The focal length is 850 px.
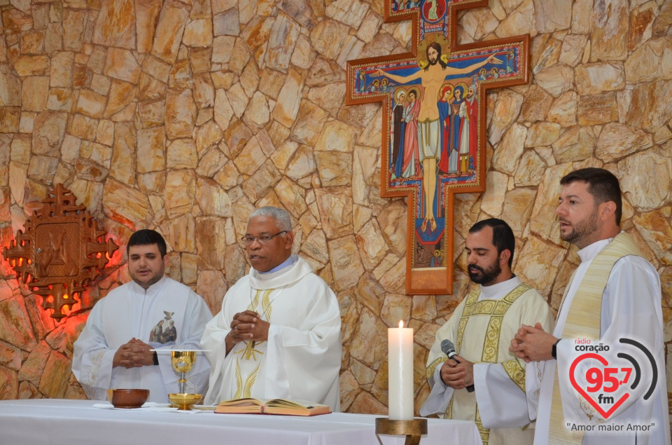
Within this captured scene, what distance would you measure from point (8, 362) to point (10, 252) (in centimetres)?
101

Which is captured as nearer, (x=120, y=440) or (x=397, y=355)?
(x=397, y=355)

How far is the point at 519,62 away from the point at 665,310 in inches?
76.8

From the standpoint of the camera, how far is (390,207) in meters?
6.45

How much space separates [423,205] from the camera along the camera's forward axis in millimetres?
6211

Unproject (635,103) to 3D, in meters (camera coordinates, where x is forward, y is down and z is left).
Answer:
(5.67, -0.79, -2.00)

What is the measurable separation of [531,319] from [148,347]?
280cm

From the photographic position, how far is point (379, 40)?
6688mm

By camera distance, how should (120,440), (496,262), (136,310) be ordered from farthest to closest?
(136,310)
(496,262)
(120,440)

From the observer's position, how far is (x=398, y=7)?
6547mm

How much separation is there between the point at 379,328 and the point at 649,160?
2.25m

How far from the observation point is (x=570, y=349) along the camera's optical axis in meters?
4.34

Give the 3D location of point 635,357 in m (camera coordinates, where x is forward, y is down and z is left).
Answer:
(4.21, 0.66, -1.48)

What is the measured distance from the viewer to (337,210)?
21.9 feet

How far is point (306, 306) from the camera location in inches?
225

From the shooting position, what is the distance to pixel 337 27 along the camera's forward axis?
6.86 m

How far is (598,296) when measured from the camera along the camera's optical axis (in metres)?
4.49

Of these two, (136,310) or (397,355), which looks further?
(136,310)

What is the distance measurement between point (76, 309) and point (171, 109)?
78.3 inches

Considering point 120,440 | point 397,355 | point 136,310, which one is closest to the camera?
point 397,355

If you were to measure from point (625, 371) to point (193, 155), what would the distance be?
4324mm

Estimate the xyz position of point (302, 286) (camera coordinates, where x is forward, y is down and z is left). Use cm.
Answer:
(581, 44, 23)

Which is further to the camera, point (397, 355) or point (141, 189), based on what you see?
point (141, 189)
